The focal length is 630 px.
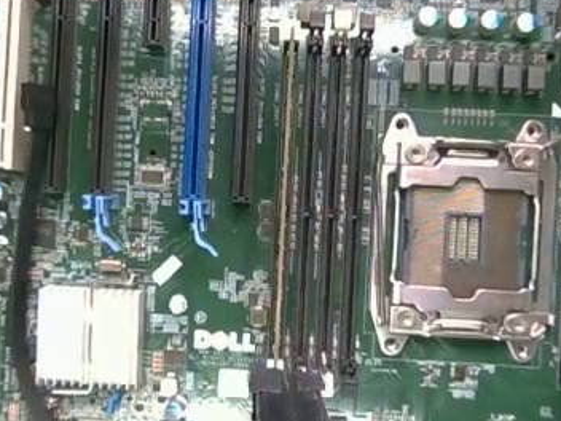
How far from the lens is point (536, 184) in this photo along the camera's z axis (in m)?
0.27

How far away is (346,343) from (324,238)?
0.150 ft

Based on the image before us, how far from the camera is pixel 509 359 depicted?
0.909 feet

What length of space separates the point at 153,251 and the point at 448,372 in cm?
13.8

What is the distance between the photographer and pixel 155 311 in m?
0.28

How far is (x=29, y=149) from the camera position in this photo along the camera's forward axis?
26.7 centimetres

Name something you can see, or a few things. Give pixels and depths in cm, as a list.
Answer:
- pale strip [286, 196]: 27.3 cm
- open socket [466, 230]: 27.3 cm

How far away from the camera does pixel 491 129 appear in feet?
0.90

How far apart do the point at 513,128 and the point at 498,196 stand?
0.03 metres

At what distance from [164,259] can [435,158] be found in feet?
0.41

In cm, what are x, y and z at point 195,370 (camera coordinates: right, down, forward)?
(-3.8, 7.0, 27.6)

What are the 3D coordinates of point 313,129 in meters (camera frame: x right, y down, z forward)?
(0.014, -0.035, 0.270)

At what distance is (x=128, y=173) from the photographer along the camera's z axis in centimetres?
27.4

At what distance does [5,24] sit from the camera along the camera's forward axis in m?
0.26

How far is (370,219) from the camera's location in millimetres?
274
